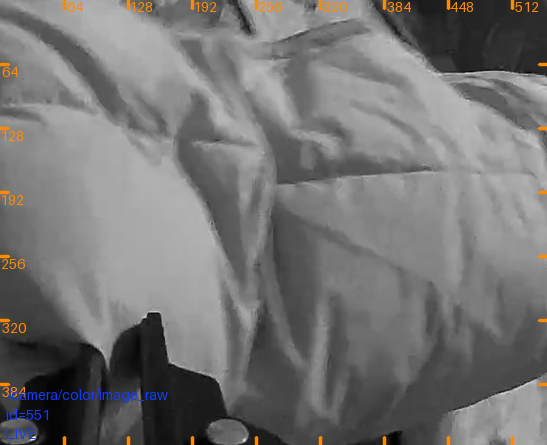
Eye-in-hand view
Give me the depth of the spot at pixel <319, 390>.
Approx. 179 millimeters
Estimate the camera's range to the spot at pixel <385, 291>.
Approx. 194 millimeters
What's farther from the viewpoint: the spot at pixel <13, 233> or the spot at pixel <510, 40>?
The spot at pixel <510, 40>
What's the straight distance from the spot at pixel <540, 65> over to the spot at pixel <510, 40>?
Approx. 66 millimeters
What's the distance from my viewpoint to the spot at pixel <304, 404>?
Approx. 175 millimeters
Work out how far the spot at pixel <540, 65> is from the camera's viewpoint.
Approx. 681 millimeters
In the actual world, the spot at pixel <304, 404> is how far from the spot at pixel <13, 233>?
Approx. 115 millimeters
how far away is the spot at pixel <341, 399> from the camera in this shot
Approx. 186 millimeters
